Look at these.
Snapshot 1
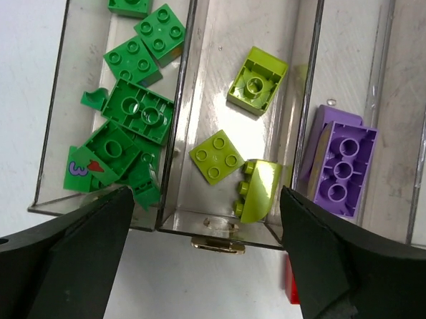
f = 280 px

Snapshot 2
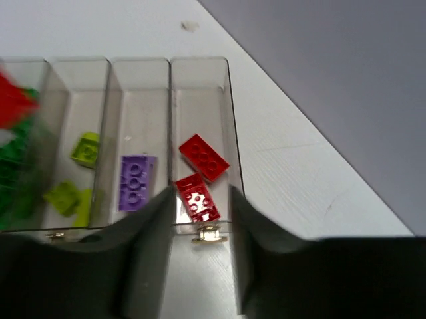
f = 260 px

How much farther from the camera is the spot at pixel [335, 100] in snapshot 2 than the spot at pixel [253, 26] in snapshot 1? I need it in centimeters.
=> 10.3 centimetres
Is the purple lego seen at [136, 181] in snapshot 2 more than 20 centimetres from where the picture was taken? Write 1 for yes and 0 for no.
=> 1
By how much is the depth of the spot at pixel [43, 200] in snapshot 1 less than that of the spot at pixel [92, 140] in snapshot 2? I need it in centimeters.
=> 14.9 centimetres
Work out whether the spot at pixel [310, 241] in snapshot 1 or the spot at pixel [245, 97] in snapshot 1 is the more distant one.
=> the spot at pixel [245, 97] in snapshot 1
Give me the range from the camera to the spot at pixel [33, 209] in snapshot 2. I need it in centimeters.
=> 29.4 centimetres
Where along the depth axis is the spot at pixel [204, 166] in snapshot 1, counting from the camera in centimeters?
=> 21.3 centimetres
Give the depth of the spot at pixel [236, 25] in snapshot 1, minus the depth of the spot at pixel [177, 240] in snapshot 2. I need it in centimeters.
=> -7.7 centimetres
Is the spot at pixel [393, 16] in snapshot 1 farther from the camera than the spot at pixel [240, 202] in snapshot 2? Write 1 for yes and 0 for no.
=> 1
